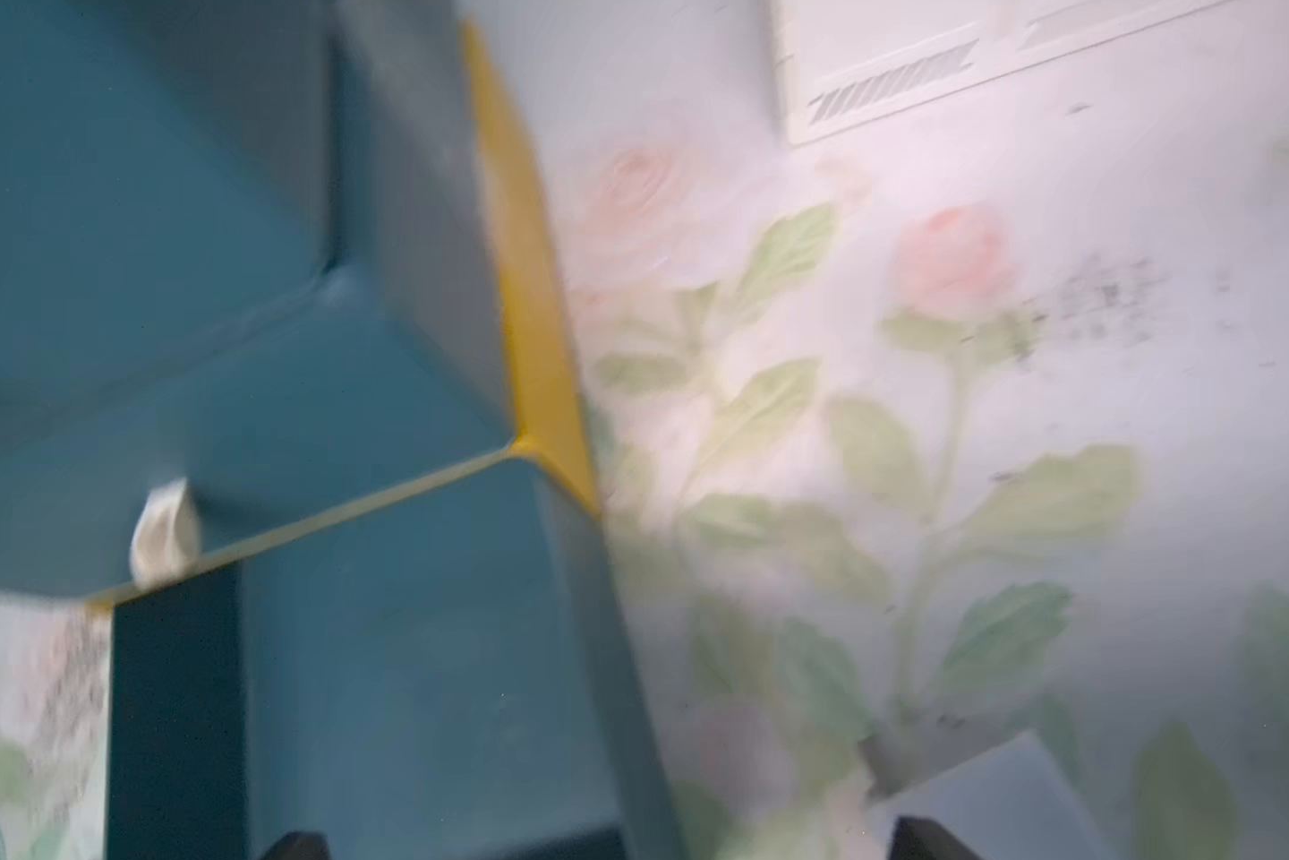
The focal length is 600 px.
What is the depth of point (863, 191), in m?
0.255
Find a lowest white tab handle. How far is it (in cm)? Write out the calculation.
Pixel: (164, 539)
Edges: (162, 485), (166, 583)
Apparent size = sqrt((166 - 162)^2 + (583 - 485)^2) = 98 px
Actual size ≈ 2.6 cm
Distance = focal length * actual size / apparent size = 600 * 2.6 / 98 = 15.9 cm
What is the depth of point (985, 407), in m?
0.213
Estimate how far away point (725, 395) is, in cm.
24.8
